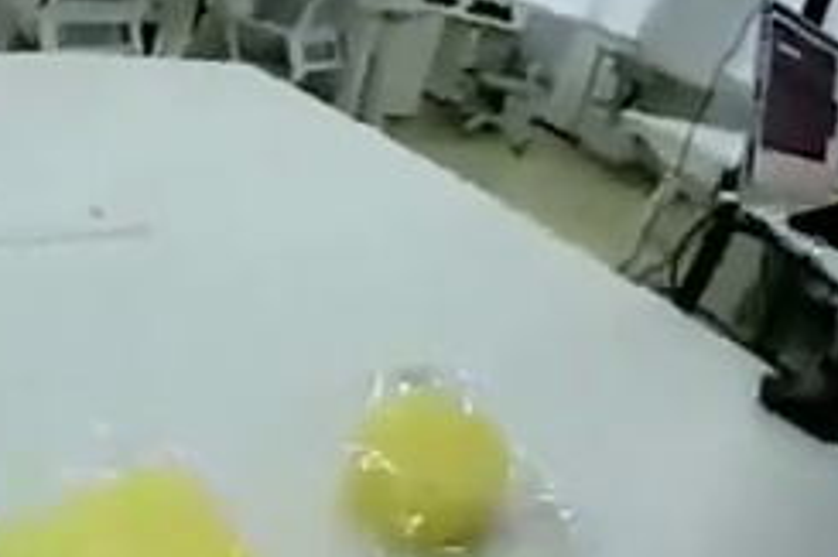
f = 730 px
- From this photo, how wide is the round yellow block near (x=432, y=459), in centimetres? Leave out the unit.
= 7.5
